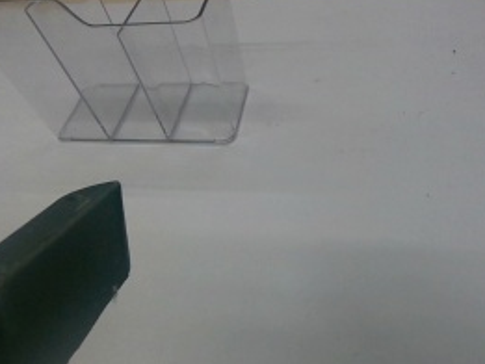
Checking point (401, 58) against point (361, 154), the one with less depth is point (361, 154).
Seen from the camera, point (382, 212) lies at a depth of 20.7 cm.
Measured from the camera, the organizer seen at (106, 50) is 21.1 cm away.
Between point (471, 38) and point (413, 123), the one that comes first in depth is point (413, 123).
Looking through the camera, point (300, 157) is about 24.0 cm away.
The 3D distance between the organizer seen at (106, 50) and point (471, 38) comes to 25.1 cm.
